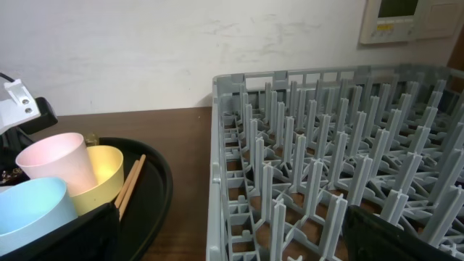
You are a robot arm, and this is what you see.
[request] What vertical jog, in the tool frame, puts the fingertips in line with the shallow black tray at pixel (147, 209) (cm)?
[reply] Down by 16.0cm.
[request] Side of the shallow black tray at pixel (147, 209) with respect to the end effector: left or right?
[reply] Left.
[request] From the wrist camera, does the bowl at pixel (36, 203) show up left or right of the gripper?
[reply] Left.
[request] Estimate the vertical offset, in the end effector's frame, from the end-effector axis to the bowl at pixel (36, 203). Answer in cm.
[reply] Down by 10.9cm.
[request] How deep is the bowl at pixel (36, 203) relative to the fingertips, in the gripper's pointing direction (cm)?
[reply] 12.6cm.
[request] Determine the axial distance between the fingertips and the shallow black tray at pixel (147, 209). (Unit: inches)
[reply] 6.8in.
